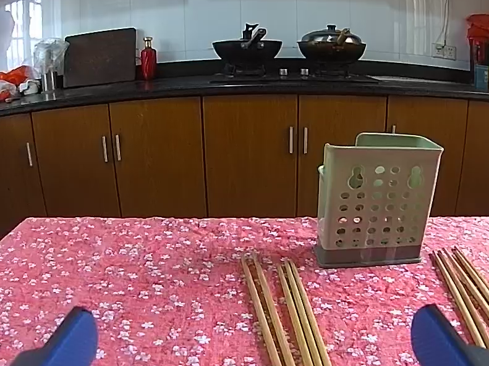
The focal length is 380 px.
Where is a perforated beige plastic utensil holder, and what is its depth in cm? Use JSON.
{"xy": [371, 205], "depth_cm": 40.4}
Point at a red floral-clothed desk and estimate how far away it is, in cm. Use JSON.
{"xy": [133, 297], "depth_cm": 37.5}
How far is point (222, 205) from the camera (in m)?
1.61
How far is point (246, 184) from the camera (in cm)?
158.2
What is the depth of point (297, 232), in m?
0.52
